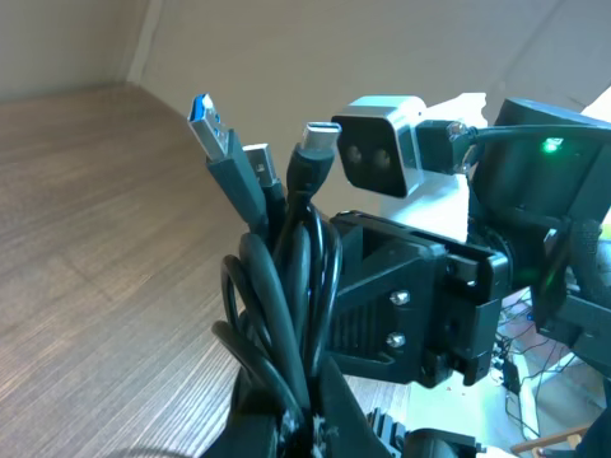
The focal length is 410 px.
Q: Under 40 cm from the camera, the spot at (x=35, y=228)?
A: no
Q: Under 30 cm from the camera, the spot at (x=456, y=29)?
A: no
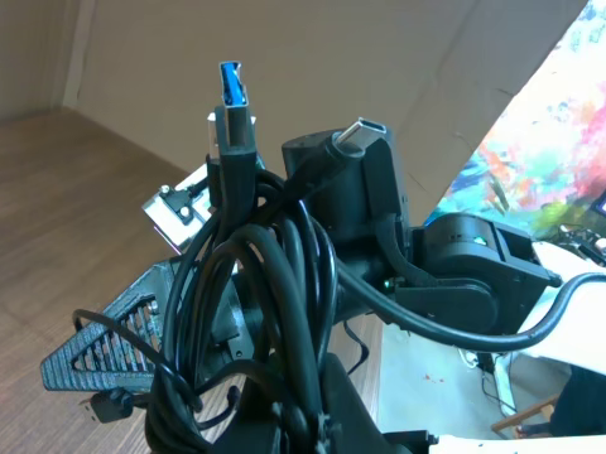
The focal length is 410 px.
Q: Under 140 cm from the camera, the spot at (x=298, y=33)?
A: yes
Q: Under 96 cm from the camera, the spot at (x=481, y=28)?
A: yes
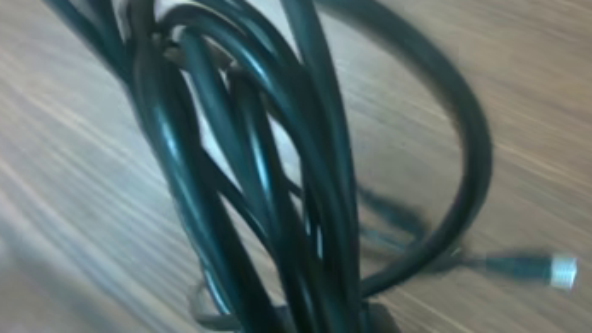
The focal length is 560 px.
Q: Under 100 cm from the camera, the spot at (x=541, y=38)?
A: yes
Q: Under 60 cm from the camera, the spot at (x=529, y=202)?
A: yes
